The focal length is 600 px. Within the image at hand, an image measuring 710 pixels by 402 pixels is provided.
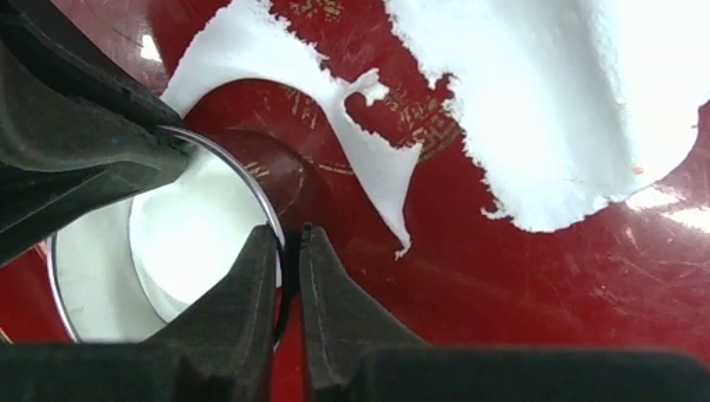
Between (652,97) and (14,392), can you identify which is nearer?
(14,392)

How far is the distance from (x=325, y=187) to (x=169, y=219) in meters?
0.046

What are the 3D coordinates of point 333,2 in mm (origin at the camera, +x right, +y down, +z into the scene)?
(-6, -51, 152)

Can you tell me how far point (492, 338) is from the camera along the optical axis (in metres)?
0.174

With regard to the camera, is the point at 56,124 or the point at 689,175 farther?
the point at 689,175

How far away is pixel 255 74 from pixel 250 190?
0.033 m

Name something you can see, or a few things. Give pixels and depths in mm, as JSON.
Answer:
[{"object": "dough", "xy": [555, 45], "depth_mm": 139}]

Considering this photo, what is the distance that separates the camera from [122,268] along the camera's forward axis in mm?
177

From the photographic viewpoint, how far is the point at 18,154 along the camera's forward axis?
3.02 inches

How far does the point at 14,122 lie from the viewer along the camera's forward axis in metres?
0.070

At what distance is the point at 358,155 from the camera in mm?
165

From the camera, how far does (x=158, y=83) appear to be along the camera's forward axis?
0.568 feet

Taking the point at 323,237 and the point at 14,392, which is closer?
the point at 14,392

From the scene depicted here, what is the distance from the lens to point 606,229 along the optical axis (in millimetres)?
155

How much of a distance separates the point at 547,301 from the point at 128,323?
0.120m

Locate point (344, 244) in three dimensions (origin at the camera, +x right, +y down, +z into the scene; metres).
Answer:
(-0.003, 0.012, 0.175)

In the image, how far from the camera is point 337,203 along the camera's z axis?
17.1 cm

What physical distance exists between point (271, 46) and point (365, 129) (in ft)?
0.112
